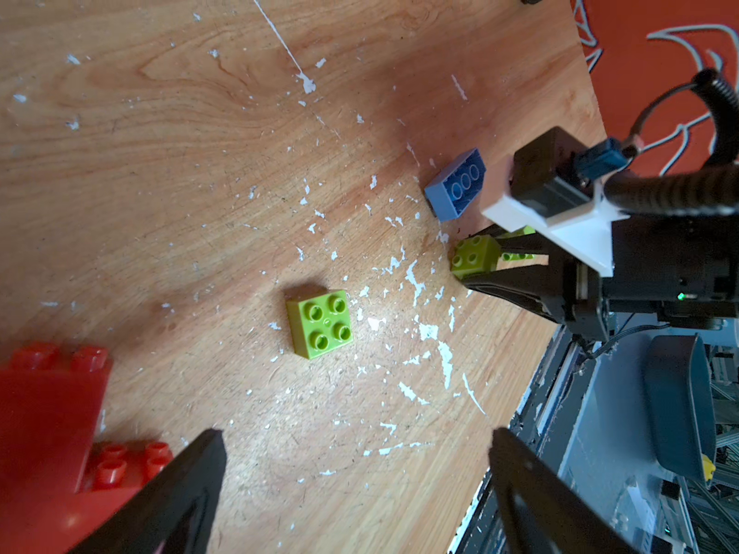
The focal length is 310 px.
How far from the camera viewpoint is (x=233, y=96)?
17.2 centimetres

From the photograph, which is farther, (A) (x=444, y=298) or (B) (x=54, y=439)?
(A) (x=444, y=298)

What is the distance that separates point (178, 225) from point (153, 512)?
125mm

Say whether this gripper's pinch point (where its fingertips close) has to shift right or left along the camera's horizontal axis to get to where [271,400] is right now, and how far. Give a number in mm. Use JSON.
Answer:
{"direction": "left", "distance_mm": 53}

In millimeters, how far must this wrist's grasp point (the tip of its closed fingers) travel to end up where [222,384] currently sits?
101

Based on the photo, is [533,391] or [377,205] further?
[533,391]

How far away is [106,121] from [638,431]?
0.809m

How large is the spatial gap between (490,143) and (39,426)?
14.95 inches

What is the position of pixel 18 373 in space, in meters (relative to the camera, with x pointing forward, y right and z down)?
(0.099, -0.118, 0.030)

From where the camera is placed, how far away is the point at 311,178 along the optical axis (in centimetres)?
20.2

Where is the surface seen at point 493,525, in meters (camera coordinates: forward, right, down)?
(0.307, 0.117, 0.221)

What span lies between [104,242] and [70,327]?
37 mm

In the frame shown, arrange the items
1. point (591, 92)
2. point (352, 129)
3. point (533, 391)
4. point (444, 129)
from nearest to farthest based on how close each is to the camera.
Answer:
point (352, 129), point (444, 129), point (533, 391), point (591, 92)

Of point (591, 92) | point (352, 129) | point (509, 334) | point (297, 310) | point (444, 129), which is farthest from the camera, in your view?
point (591, 92)

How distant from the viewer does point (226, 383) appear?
0.543 ft

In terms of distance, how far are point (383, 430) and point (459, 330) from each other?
10.9 cm

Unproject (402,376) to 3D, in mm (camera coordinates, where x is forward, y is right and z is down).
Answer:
(243, 25, 72)

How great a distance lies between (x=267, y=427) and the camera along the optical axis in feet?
0.585

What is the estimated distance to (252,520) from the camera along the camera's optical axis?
0.171m

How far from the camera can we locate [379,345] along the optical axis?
0.756ft

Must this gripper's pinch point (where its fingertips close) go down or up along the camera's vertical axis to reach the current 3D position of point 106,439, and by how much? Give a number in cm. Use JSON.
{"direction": "down", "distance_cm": 2.0}

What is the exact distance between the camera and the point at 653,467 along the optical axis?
24.34 inches

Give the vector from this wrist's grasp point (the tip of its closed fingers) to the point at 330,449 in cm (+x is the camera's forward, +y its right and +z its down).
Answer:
(10.6, -2.1, 5.6)

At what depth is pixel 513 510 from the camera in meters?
0.086

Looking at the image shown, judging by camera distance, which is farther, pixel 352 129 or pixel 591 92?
pixel 591 92

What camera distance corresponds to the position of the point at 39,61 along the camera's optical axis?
12.4 cm

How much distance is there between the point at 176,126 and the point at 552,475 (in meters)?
0.201
